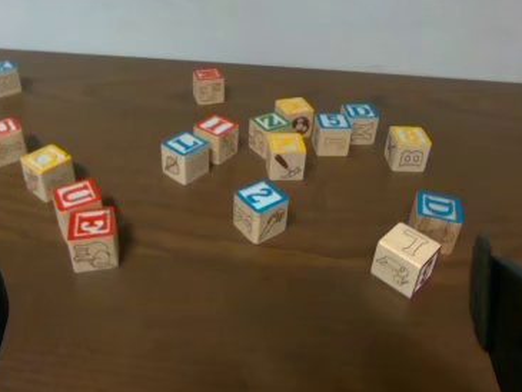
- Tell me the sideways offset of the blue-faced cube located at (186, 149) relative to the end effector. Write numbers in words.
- left: four centimetres
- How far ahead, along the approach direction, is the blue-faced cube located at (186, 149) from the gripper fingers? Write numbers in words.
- twenty-eight centimetres
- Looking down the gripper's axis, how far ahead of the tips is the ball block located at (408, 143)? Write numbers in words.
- thirty centimetres
